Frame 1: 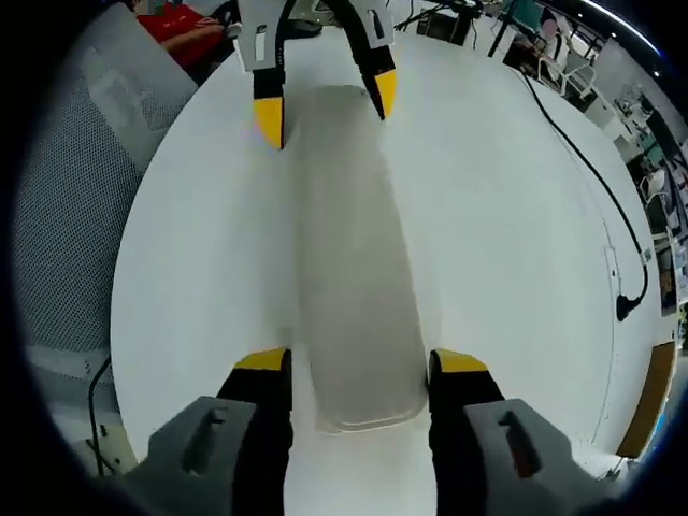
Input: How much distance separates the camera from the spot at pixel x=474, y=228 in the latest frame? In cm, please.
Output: about 15.4 cm
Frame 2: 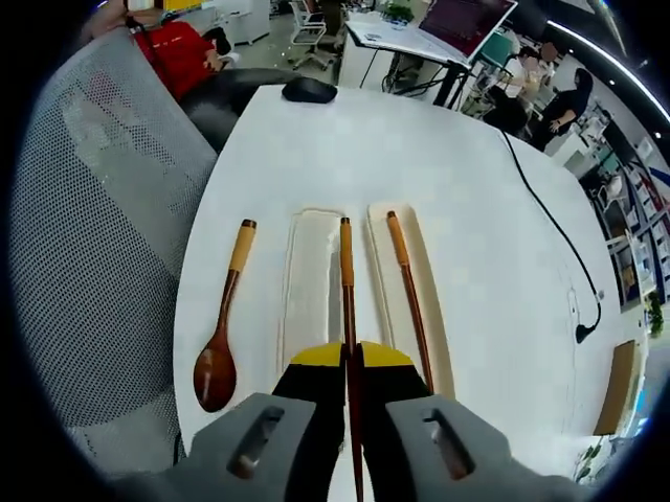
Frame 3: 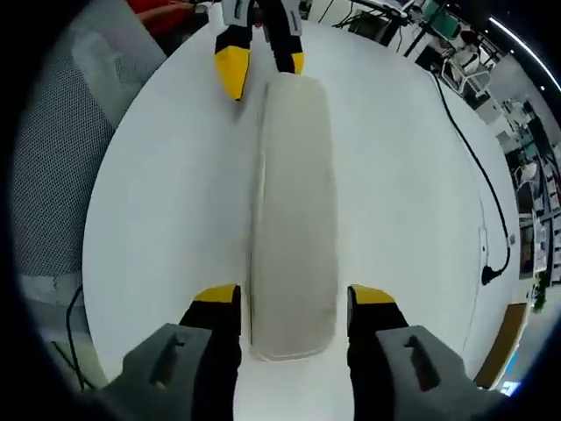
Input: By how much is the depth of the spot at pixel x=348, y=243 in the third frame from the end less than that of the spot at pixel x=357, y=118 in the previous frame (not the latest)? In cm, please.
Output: 20.8 cm
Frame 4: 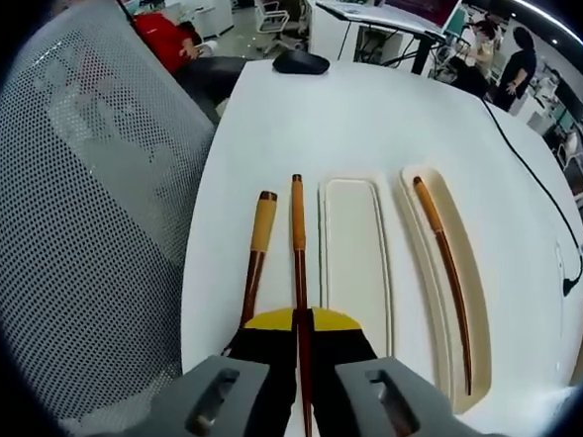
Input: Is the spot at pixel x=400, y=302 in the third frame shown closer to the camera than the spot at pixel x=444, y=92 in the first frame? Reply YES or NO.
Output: YES
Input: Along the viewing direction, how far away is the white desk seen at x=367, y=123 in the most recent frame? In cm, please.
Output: about 23.6 cm
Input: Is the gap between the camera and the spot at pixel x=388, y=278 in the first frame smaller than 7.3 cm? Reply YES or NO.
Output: NO
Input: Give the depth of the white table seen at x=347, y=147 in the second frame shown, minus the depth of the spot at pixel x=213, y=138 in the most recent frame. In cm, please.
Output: 4.5 cm
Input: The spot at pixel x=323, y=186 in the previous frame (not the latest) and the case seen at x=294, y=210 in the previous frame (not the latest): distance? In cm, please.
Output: about 3.0 cm
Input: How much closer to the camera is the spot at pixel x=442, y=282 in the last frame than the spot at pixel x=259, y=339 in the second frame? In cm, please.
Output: 2.8 cm
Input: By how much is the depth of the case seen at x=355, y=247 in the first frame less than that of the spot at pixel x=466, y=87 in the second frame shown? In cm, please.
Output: 124.7 cm
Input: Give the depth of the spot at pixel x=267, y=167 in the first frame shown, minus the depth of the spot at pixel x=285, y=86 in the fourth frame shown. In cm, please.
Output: -12.1 cm
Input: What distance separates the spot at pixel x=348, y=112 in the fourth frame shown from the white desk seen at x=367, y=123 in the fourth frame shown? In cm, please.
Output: about 3.1 cm
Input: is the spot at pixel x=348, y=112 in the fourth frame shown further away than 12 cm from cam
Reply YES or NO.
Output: YES
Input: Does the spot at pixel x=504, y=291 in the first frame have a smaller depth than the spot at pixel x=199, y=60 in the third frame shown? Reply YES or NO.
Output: YES
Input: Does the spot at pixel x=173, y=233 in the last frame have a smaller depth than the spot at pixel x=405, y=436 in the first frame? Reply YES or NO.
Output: NO
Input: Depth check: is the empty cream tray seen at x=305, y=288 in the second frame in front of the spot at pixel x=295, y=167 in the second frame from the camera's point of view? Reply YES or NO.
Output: YES
